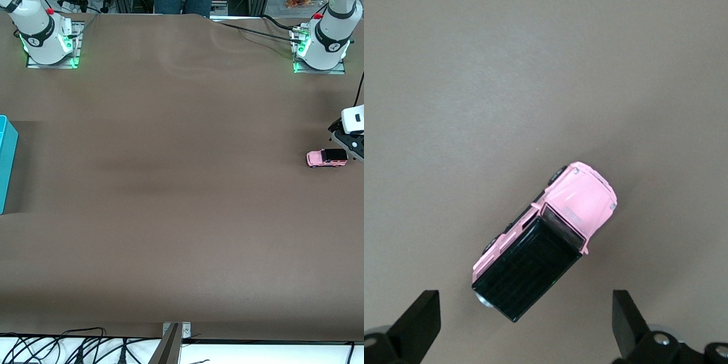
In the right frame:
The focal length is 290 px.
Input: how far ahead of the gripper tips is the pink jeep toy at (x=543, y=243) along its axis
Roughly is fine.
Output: 4cm
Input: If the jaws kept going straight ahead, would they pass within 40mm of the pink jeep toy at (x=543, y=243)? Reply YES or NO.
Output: YES
